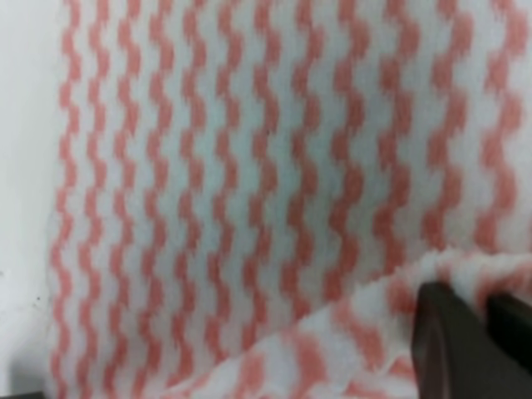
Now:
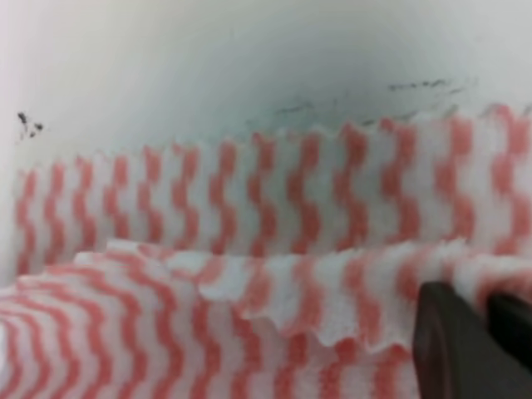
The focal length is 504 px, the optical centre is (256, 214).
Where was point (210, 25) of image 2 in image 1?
out of view
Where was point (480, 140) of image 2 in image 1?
out of view
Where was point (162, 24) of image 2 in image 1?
out of view
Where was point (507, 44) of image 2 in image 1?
out of view
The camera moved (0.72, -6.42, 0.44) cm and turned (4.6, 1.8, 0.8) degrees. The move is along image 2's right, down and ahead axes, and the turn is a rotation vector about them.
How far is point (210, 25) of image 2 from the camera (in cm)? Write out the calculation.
Match in image 1: out of view, so can't triangulate
Depth ≈ 18.2 cm
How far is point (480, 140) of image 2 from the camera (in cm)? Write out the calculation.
Match in image 1: out of view, so can't triangulate
Depth ≈ 13.8 cm
